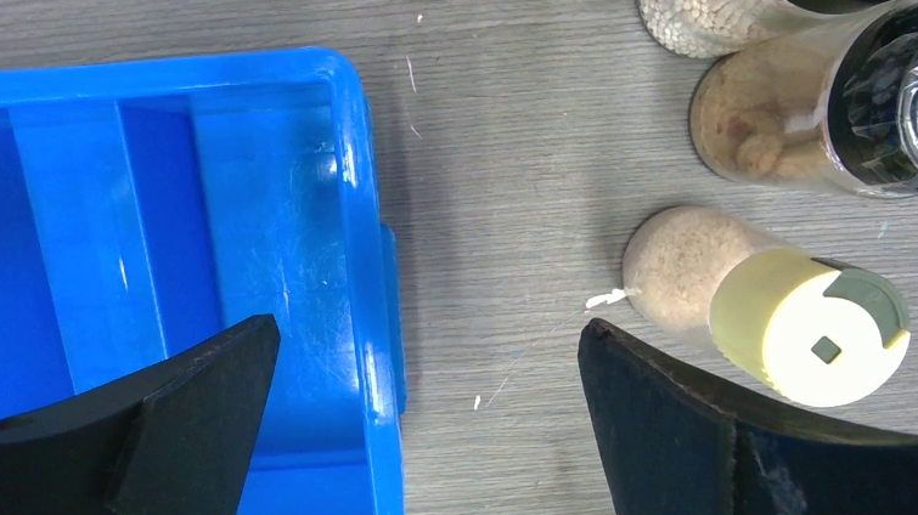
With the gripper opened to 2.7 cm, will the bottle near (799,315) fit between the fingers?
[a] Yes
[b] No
b
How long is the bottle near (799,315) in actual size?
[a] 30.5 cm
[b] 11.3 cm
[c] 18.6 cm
b
